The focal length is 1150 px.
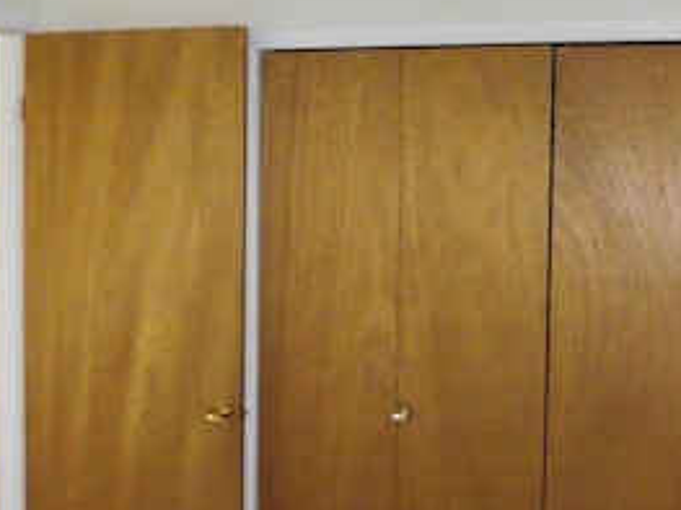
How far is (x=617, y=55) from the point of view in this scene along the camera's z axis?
3.20 meters

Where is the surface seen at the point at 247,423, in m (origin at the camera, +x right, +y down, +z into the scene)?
(-0.28, 0.51, 3.50)

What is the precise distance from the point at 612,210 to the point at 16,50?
6.35 feet

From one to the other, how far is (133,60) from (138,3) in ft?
0.86

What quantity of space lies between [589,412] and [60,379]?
1640 mm

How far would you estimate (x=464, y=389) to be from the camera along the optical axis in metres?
3.34

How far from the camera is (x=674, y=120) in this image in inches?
123

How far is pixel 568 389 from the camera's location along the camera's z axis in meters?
3.23

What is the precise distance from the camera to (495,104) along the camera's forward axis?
3.30m

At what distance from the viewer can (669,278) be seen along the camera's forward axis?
3132 millimetres

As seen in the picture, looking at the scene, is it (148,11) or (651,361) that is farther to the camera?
(148,11)

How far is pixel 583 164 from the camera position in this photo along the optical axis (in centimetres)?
322

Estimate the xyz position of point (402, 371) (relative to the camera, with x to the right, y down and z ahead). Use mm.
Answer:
(185, 345, 3398)

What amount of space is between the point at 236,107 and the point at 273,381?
835 millimetres

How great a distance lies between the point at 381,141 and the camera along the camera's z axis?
3421 millimetres

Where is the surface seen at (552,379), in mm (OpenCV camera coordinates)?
(606, 354, 3247)

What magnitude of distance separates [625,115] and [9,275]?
200cm

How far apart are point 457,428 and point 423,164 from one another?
778mm

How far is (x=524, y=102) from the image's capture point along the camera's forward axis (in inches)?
129
